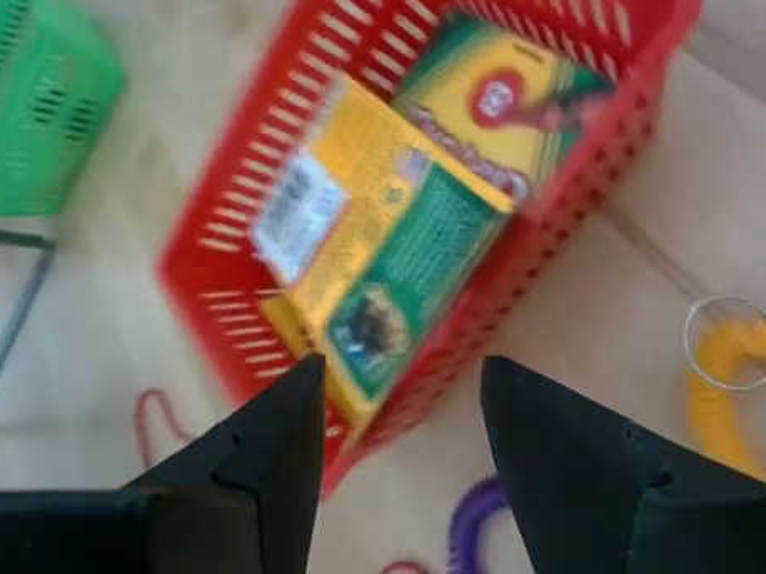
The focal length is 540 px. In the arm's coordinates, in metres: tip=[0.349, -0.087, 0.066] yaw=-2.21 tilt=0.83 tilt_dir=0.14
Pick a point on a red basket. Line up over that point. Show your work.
Red basket: pixel (613, 17)
Going straight down, the gripper lands at: (538, 380)
Error right in the picture ≈ 0.040 m
Error up in the picture ≈ 0.086 m
Picture right, in the arm's axes = (cos(yaw), sin(yaw)) = (cos(-2.21), sin(-2.21)) = (-0.597, -0.803)
Picture up, in the arm's axes = (-sin(yaw), cos(yaw)) = (0.803, -0.597)
Move = error right · picture right + error up · picture up = 0.040 · (-0.597, -0.803) + 0.086 · (0.803, -0.597) = (0.045, -0.083) m
New position = tip + move = (0.349, -0.087) + (0.045, -0.083) = (0.394, -0.170) m
Distance to move = √(0.045² + (-0.083)²) = 0.094 m
Lined up before the move (within 0.02 m)? 0.094 ≥ 0.02, so no
